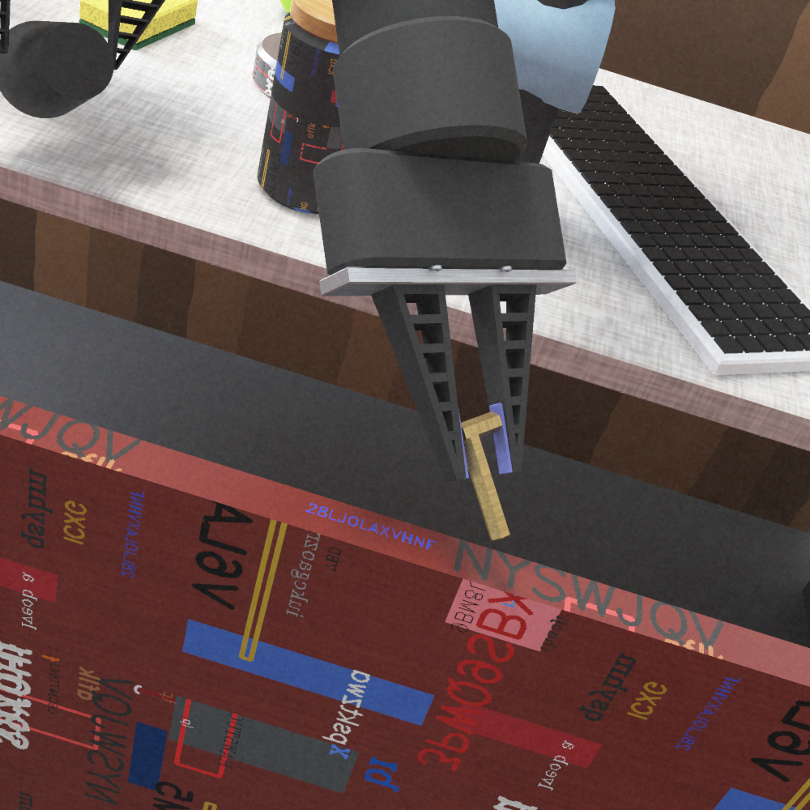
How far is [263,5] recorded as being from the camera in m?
1.11

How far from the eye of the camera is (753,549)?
166.5 centimetres

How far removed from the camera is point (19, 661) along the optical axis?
1.685 ft

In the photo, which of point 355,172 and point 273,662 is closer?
point 355,172

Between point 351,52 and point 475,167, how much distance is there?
0.06 m

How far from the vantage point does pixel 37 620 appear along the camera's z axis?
492 mm

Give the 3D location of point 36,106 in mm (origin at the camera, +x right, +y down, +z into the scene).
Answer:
(-248, -201, 744)

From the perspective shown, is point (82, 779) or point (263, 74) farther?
point (263, 74)

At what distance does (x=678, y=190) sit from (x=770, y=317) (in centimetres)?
18.1

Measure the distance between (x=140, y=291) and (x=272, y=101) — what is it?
933mm

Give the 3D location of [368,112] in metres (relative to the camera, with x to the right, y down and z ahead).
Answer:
(-0.013, -0.106, 0.404)

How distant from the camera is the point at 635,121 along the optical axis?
1.07 metres

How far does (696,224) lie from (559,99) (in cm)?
21.7

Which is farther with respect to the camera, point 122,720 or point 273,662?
point 122,720

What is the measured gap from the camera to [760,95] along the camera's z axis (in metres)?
1.33

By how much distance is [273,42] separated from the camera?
967 mm

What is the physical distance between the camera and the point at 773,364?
814 millimetres
